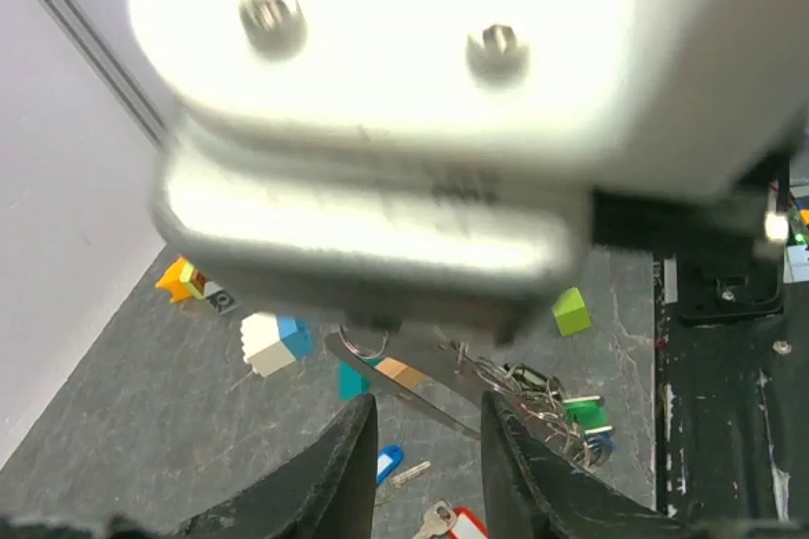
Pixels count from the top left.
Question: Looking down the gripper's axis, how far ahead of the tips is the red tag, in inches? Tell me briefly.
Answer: 2.7 in forward.

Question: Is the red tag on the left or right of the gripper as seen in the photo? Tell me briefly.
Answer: Going by the photo, right.

